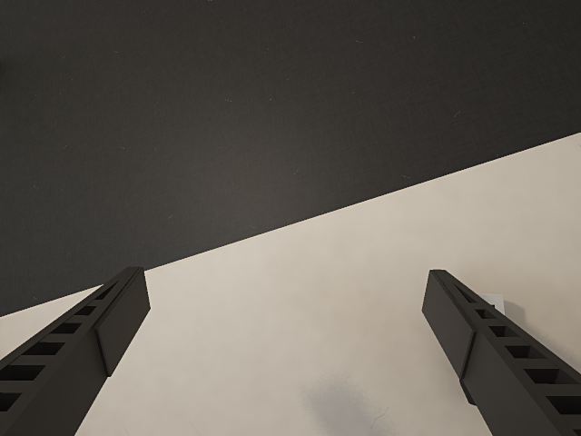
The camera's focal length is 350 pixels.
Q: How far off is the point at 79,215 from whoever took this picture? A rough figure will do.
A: Approximately 106 cm.
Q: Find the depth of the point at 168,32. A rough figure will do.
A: Approximately 110 cm.
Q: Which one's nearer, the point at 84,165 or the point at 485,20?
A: The nearer one is the point at 485,20.
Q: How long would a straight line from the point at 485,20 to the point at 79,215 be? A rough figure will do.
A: roughly 119 cm
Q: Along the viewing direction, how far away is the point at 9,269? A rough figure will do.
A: It's roughly 112 cm from the lens.
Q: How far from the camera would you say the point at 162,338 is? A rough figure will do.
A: Looks like 17 cm.
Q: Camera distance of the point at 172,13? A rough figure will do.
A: I'd estimate 111 cm.
